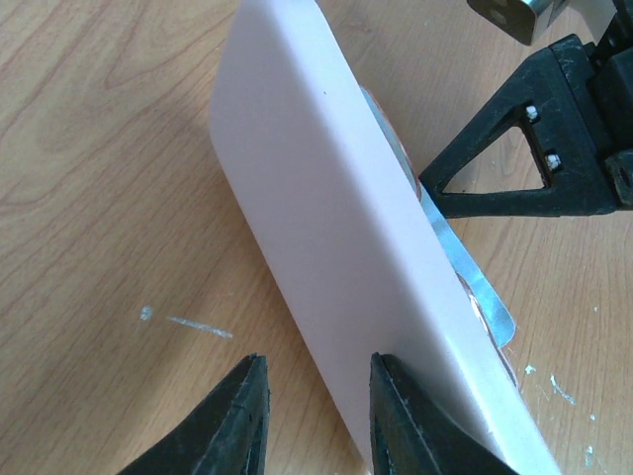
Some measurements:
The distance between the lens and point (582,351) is 21.9 cm.
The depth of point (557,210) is 15.0 cm.
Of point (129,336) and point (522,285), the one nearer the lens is point (129,336).
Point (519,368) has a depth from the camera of 19.7 cm.
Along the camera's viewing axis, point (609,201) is 13.8 cm out.
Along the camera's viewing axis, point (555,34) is 31.7 cm out.
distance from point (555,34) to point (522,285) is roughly 23.6 cm
